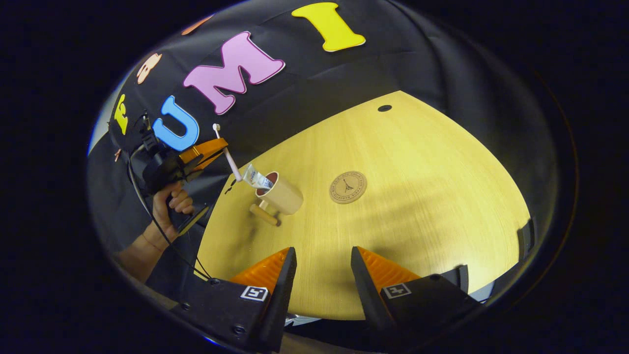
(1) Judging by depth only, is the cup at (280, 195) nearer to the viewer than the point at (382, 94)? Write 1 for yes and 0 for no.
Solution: 1
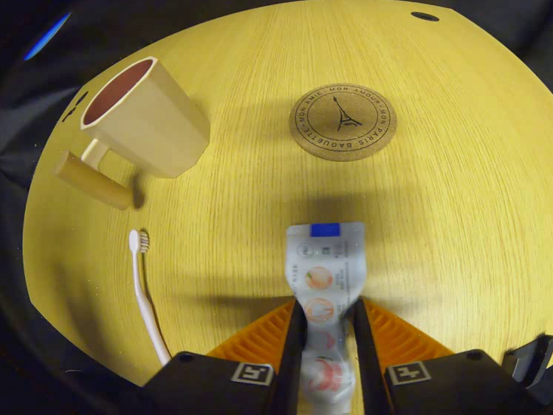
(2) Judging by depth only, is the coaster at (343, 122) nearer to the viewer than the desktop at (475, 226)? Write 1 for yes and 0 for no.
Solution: 0
